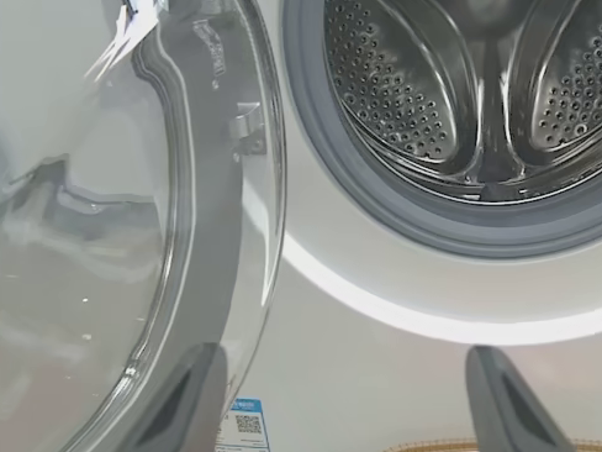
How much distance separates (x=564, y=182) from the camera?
0.471m

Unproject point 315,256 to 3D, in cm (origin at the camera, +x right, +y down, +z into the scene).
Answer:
(1.2, 2.6, 50.1)

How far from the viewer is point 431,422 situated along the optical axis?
21.54 inches

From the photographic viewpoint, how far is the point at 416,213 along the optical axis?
18.52 inches

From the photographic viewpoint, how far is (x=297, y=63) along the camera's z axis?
428 mm

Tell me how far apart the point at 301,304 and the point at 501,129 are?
0.371 meters

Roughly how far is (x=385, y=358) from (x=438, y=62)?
36.5 cm

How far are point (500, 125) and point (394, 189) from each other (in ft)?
1.044

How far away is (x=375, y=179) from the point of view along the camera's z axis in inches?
18.22

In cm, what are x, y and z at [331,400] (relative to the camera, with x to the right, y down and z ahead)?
(2.8, 16.4, 55.9)

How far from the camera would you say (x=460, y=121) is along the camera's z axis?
727 millimetres

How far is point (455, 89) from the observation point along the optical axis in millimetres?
712

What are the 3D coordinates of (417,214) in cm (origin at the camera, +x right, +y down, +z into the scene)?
(9.1, -0.9, 47.0)

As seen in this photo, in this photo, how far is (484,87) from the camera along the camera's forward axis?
703 millimetres

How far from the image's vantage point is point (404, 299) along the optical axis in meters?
0.506
